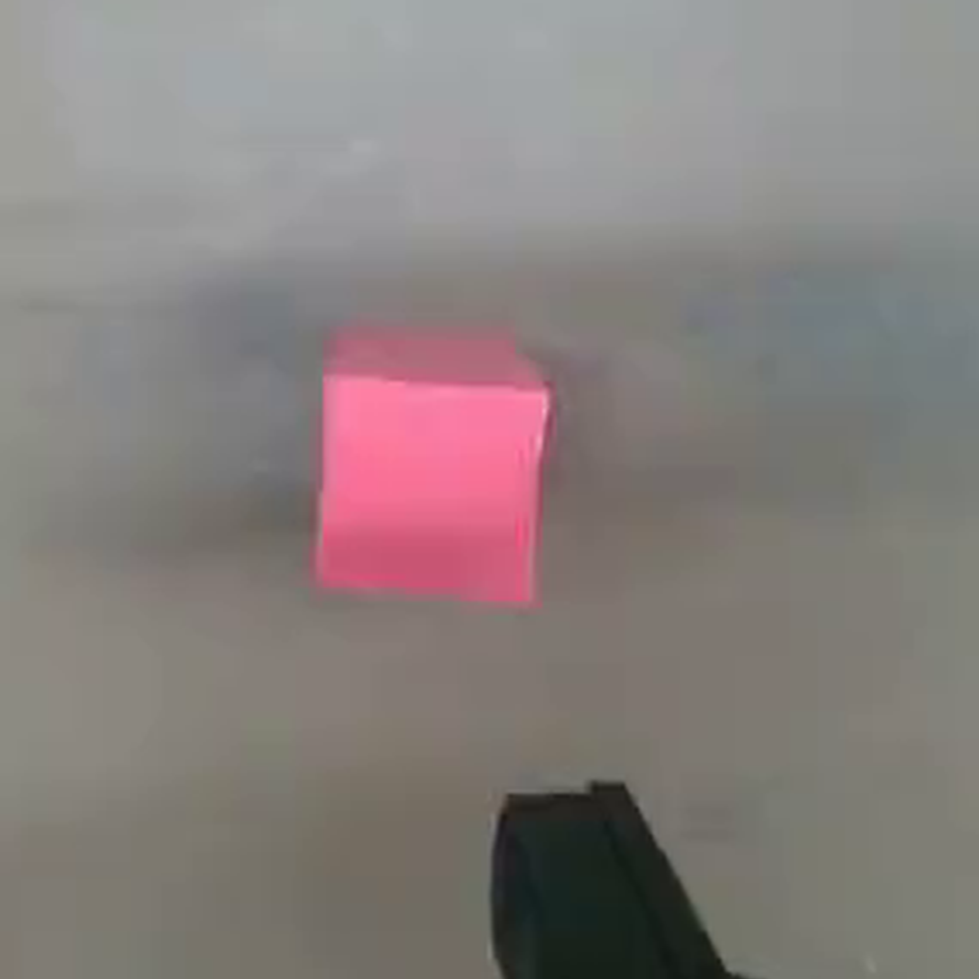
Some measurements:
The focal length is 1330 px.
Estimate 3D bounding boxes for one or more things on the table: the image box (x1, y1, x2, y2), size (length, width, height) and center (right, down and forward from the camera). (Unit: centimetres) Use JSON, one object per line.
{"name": "pink cube", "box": [316, 330, 550, 605], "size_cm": [6.3, 5.9, 12.6], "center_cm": [-2.0, -1.6, 42.0]}

